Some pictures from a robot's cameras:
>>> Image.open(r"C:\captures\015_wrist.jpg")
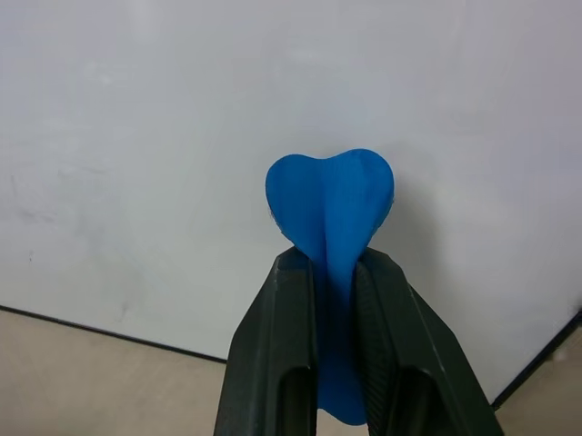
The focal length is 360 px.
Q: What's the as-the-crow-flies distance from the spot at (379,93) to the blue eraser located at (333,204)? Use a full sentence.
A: In the real scene, the spot at (379,93) and the blue eraser located at (333,204) are separated by 39 millimetres, point to point.
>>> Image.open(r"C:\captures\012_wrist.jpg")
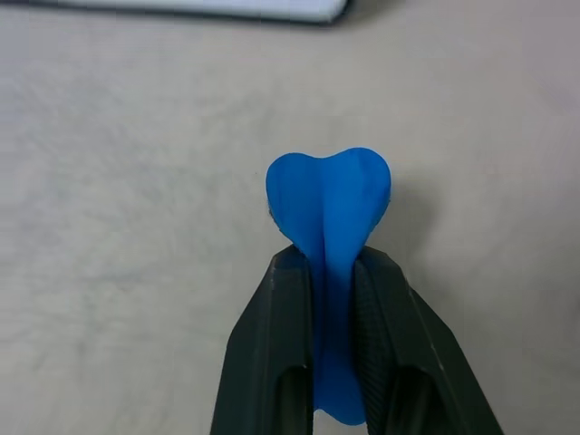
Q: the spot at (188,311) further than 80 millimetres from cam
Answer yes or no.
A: yes
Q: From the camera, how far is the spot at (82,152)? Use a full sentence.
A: The estimated depth of the spot at (82,152) from the camera is 144 millimetres.
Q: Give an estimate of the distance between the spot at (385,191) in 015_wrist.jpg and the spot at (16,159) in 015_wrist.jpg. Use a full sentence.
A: The distance separating the spot at (385,191) in 015_wrist.jpg and the spot at (16,159) in 015_wrist.jpg is roughly 149 millimetres.
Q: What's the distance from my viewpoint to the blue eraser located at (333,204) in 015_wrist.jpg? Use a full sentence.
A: The blue eraser located at (333,204) in 015_wrist.jpg sits 91 millimetres from the camera.
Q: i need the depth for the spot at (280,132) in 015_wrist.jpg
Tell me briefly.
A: The spot at (280,132) in 015_wrist.jpg sits 117 millimetres from the camera.
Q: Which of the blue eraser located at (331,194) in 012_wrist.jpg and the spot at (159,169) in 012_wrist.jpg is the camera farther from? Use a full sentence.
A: Of the blue eraser located at (331,194) in 012_wrist.jpg and the spot at (159,169) in 012_wrist.jpg, the one with the larger depth is the spot at (159,169) in 012_wrist.jpg.
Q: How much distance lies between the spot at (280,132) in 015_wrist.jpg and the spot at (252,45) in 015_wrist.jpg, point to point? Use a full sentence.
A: The Euclidean distance from the spot at (280,132) in 015_wrist.jpg to the spot at (252,45) in 015_wrist.jpg measures 27 millimetres.
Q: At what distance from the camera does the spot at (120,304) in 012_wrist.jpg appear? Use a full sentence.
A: The depth at the spot at (120,304) in 012_wrist.jpg is 126 millimetres.
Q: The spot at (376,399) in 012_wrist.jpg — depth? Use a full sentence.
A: From where the picture was taken, the spot at (376,399) in 012_wrist.jpg is about 65 millimetres away.
